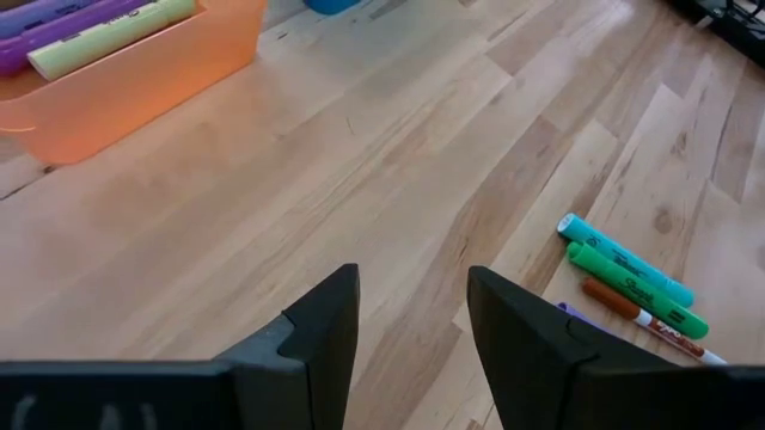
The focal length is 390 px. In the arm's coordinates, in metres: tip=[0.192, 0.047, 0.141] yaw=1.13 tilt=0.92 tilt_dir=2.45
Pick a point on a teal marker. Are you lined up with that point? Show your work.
Teal marker: at (575, 228)
Going straight down, the gripper lands at: (329, 369)
Offset right in the image ≈ 0.186 m
Offset up in the image ≈ 0.111 m
Image right, in the arm's axes = (cos(yaw), sin(yaw)) = (cos(1.13), sin(1.13)) = (0.427, 0.904)
Image up, in the arm's axes = (-sin(yaw), cos(yaw)) = (-0.904, 0.427)
Move = offset right × image right + offset up × image up = 0.186 × (0.427, 0.904) + 0.111 × (-0.904, 0.427) = (-0.021, 0.216) m
Target = tip + move = (0.192, 0.047) + (-0.021, 0.216) = (0.171, 0.263) m
Length of the move = √((-0.021)² + 0.216²) = 0.217 m
Lined up (within 0.02 m)? 0.217 ≥ 0.02, so no
